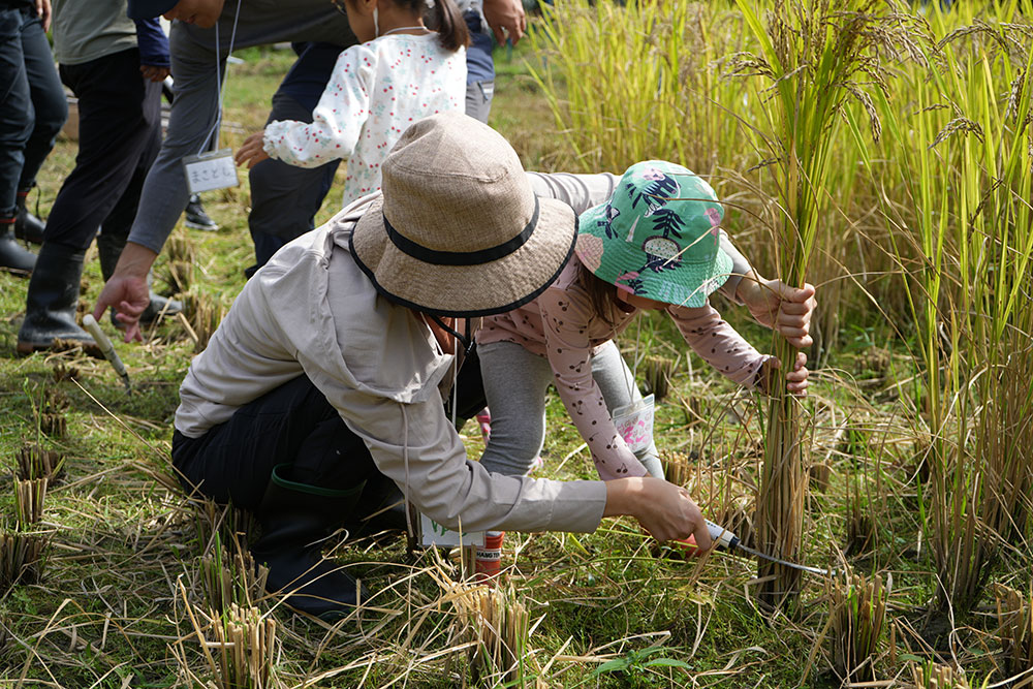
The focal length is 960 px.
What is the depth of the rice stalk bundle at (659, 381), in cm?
279.3
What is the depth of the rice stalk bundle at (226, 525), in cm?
194.2
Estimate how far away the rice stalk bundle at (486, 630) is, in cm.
158.5
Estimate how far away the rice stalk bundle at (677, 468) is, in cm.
220.9
